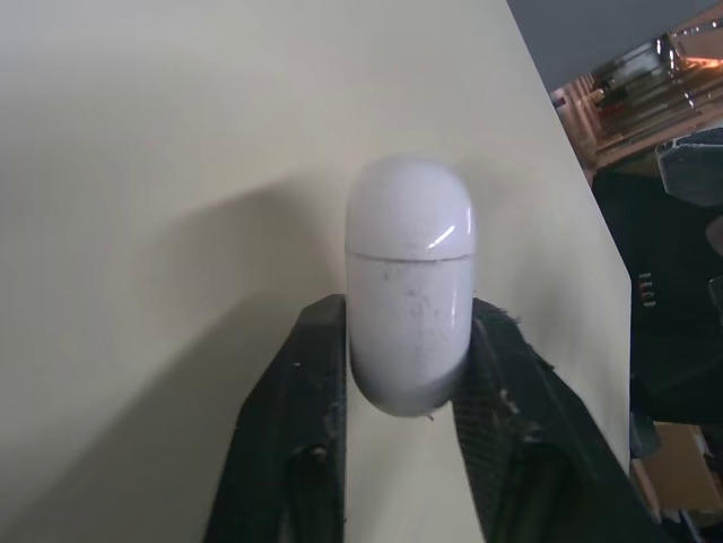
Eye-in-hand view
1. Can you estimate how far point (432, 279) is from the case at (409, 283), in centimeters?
0.4 cm
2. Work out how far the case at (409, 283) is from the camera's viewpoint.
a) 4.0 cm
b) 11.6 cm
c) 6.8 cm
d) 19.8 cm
c) 6.8 cm
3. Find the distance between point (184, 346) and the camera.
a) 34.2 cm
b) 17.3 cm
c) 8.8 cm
c) 8.8 cm
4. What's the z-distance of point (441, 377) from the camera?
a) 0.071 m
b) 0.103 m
a) 0.071 m
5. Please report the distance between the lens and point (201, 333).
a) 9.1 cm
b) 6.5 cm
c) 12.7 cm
a) 9.1 cm
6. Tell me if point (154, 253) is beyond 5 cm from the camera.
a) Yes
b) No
a) Yes
